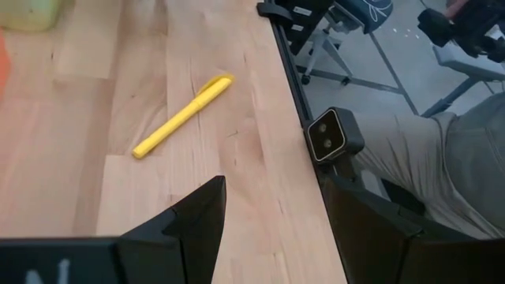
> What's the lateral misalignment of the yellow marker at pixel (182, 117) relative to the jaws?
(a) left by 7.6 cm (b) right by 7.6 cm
(a) left by 7.6 cm
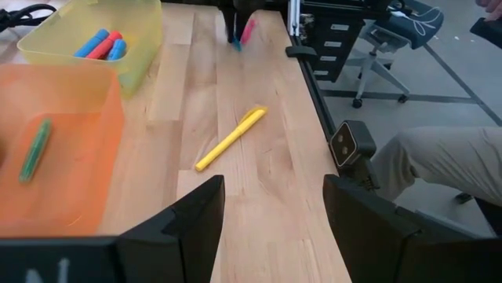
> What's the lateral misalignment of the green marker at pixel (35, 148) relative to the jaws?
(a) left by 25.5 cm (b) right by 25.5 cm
(a) left by 25.5 cm
